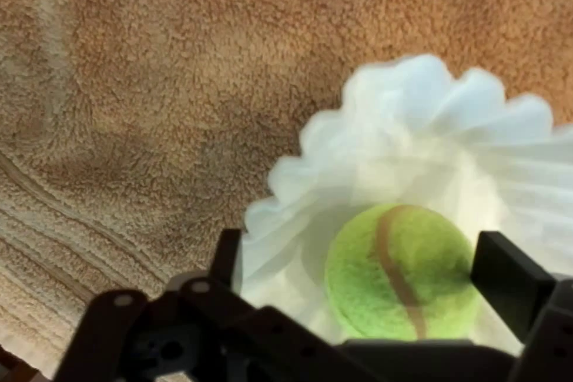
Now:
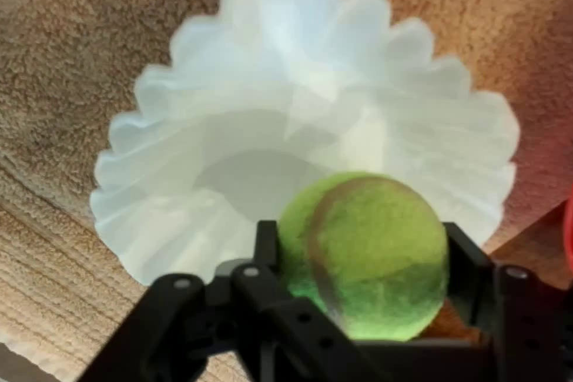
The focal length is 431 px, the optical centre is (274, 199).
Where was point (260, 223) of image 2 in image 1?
moved
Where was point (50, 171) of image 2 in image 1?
[180, 260]
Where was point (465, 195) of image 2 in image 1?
out of view
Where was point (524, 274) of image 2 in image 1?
on the gripper
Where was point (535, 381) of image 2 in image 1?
on the gripper
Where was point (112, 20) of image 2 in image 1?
[234, 124]
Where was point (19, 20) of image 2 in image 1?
[158, 133]
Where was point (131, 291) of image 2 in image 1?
hidden
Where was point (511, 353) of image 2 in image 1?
on the gripper
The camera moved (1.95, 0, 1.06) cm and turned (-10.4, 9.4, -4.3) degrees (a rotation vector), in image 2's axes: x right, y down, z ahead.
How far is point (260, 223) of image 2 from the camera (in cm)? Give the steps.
Match in image 1: it moved, so can't triangulate
Depth by eye ≈ 15.8 cm
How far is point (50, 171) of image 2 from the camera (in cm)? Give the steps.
Match in image 1: (180, 260)
Lens distortion: small
With the camera's turn undone = (180, 260) rotated by (10.4, -9.4, 4.3) degrees = (102, 172)
Disparity in x = 102 - 50 = 52 px
Pixels from centre = 102 - 274 = -172 px
Depth = (focal length * move right - pixels from centre * move ahead) / disparity = (431 * 1.95 - (-172) * 1.06) / 52 = (840.45 - (-182.32)) / 52 = 1022.77 / 52 = 19.7 cm
